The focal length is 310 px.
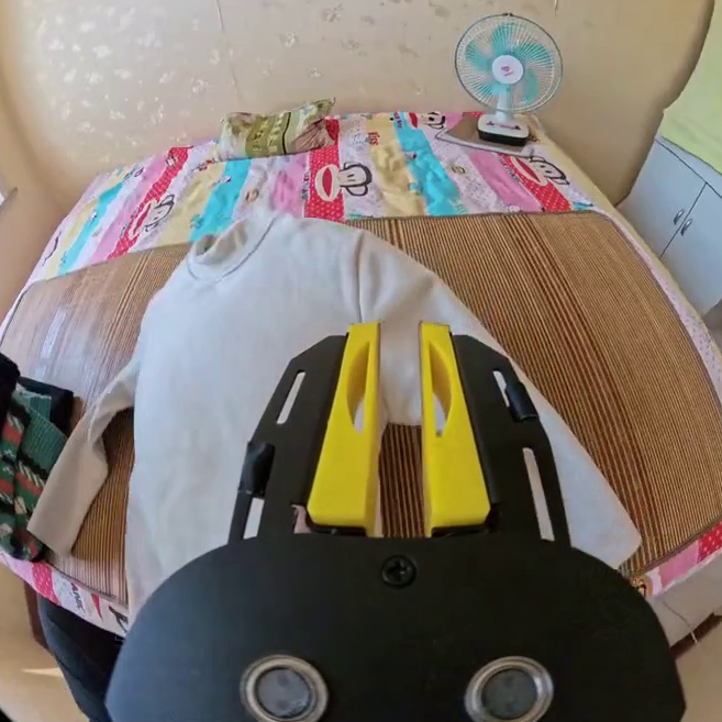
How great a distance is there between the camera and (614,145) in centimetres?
99.7

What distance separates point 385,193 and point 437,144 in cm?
37.8

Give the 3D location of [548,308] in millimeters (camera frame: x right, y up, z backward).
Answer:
(380, 103, -543)

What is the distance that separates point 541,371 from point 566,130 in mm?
1399

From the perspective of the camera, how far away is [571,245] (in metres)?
0.612

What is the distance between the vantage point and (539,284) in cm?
57.4

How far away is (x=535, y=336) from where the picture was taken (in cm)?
52.0

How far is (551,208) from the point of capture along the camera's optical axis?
686mm

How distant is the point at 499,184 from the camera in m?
0.758

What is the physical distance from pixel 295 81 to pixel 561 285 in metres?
1.248

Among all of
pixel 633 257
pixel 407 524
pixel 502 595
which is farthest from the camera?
pixel 633 257

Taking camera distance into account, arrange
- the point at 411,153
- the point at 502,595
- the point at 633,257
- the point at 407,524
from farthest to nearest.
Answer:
the point at 411,153 > the point at 633,257 > the point at 407,524 > the point at 502,595

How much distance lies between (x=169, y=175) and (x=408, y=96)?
3.397 feet

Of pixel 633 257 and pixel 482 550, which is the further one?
pixel 633 257

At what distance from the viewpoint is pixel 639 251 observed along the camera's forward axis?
566 mm

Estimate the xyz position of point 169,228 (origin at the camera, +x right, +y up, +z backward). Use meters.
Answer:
(-0.604, 0.392, -0.803)

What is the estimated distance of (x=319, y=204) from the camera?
78.6cm

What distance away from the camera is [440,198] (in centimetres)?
74.7

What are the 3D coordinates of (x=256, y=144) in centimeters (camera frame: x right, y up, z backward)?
(-40.5, 77.3, -92.3)

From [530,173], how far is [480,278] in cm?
54.6

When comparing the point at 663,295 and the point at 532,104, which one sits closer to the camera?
the point at 663,295

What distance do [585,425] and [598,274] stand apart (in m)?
0.383

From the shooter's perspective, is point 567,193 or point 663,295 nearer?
point 663,295
